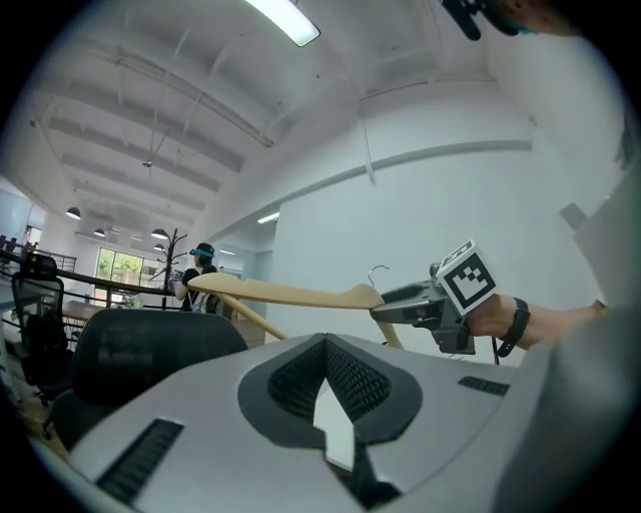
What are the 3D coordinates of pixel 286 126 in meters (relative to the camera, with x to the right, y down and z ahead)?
(-0.578, -2.012, 1.879)

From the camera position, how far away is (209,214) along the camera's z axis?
3.539m

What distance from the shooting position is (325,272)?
1.099 meters

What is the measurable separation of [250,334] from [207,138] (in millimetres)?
4274

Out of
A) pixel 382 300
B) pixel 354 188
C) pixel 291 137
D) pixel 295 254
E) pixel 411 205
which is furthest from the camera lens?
pixel 291 137

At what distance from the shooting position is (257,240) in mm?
4163

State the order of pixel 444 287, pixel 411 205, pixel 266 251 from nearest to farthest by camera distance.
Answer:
pixel 444 287, pixel 411 205, pixel 266 251

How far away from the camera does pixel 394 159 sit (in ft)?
3.111

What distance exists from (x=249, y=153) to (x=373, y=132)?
2.597 metres

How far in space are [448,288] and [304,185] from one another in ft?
4.800

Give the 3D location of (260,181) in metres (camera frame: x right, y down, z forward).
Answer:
(-0.928, -1.101, 1.990)

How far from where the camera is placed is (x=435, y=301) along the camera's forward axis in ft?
0.559

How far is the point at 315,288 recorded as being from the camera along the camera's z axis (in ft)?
3.648

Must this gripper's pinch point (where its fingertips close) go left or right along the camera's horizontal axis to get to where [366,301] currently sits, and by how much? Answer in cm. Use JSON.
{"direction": "right", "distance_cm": 6.1}

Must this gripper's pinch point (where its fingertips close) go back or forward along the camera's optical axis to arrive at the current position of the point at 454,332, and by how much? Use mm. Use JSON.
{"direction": "forward", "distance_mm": 45}

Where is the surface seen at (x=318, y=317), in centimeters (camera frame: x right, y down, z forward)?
(-3.9, 42.9, 103.8)

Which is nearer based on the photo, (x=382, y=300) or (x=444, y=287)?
(x=444, y=287)

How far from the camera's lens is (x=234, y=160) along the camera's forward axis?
264.2cm

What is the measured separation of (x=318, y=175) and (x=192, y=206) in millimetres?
4824

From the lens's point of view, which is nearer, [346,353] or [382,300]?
[346,353]

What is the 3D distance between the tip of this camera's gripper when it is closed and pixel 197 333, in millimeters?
306

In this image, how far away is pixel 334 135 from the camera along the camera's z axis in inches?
51.83

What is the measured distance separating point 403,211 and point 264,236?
147.22 inches

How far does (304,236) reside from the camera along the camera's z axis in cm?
129.0

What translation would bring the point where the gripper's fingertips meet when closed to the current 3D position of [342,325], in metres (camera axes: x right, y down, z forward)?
(0.105, 0.388, 0.820)

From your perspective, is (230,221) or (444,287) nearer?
(444,287)

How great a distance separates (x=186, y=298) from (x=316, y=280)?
1.236 meters
